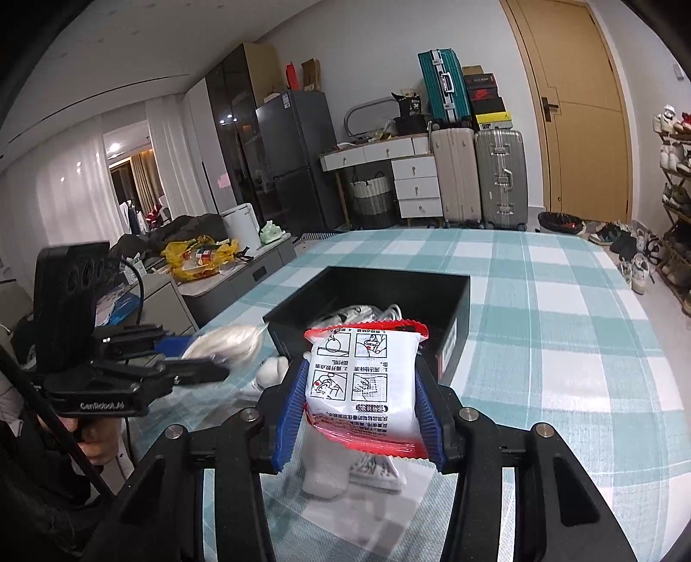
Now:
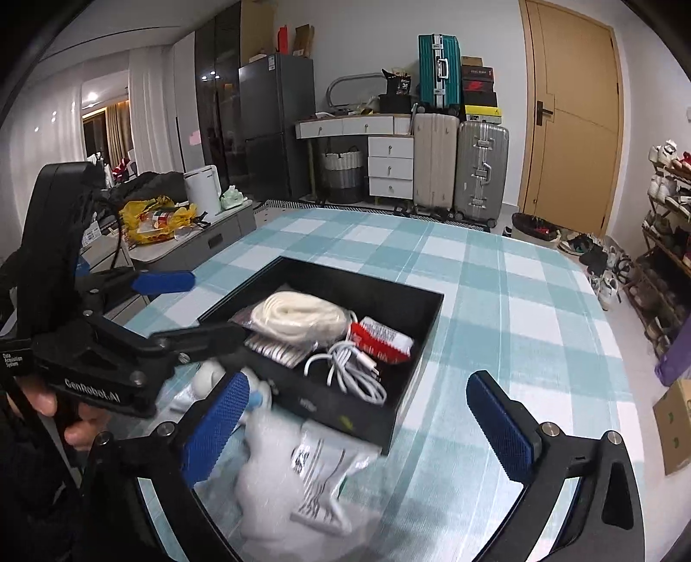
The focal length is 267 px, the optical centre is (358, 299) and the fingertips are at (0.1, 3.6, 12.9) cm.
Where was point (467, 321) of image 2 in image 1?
[498, 305]
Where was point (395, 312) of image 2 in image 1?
[430, 301]
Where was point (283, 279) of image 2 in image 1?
[334, 290]
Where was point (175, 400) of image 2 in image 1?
[243, 392]
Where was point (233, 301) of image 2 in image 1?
[293, 304]
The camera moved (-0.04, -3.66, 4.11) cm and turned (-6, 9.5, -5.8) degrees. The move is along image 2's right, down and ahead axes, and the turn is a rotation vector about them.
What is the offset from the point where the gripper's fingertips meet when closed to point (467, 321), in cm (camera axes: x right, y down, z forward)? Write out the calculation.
In image 1: (498, 305)
Lens distortion: large, but it has little effect on this depth
Corrected for the turn = (498, 305) rotated by (6, -9.5, 5.8) degrees = (446, 289)
Shift in y = 289 - 321 = -32 px
Pixels from centre = 289 - 299 = -10 px
Depth = (focal length × move down - pixels from centre × move ahead) / shift = (267 × (-3.66) - (-10) × 4.11) / (-32) = (-977.22 - (-41.1)) / (-32) = -936.12 / (-32) = 29.3 cm
Right of the camera ≈ 12.7 cm
Down from the camera ≈ 2.5 cm
From the fingertips = (right, down, depth) - fingertips = (12.7, 2.5, 29.3) - (0.1, 3.6, 12.9) = (12.6, -1.1, 16.4) cm
Would closing now pinch that exact spot? no
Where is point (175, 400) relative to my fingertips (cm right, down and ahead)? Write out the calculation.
In image 1: (243, 392)
Lens distortion: too large to triangulate
Estimated depth ≈ 18.9 cm
Right of the camera ≈ -16.8 cm
Down from the camera ≈ 9.3 cm
From the fingertips = (right, down, depth) - fingertips = (-16.8, 9.3, 18.9) - (0.1, 3.6, 12.9) = (-16.9, 5.7, 6.0) cm
Would closing now pinch that exact spot? no
